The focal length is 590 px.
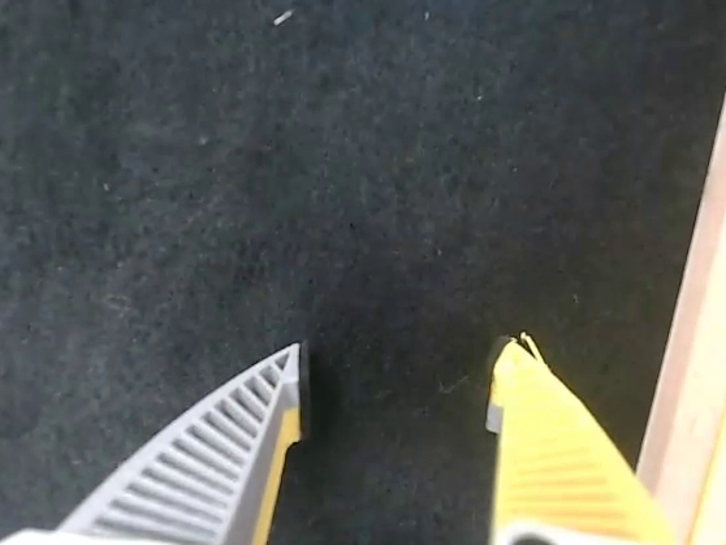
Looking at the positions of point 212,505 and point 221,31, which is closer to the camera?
point 212,505

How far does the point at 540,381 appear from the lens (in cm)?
11.4

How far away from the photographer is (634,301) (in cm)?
14.5

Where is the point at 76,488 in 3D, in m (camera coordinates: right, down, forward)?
(-0.068, 0.051, 0.138)

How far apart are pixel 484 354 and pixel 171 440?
0.08 meters

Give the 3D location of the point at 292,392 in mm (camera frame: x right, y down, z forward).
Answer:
(-14, 23, 115)

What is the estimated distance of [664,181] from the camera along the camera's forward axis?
0.14 meters

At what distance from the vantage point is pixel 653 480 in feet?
0.45

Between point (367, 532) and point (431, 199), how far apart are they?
8.3 cm

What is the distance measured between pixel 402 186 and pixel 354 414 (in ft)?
0.18

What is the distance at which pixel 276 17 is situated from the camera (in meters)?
0.13

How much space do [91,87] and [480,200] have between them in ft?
0.30

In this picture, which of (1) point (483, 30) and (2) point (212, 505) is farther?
(1) point (483, 30)

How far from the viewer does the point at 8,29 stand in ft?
0.41

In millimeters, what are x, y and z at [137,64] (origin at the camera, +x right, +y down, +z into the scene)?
(-49, -45, 127)

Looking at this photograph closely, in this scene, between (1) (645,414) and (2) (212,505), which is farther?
(1) (645,414)

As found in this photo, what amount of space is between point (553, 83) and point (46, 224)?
4.67 inches

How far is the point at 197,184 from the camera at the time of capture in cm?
13.1

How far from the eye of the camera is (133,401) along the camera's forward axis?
0.14 meters

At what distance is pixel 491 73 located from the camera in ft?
0.45

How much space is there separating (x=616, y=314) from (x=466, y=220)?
1.69 inches
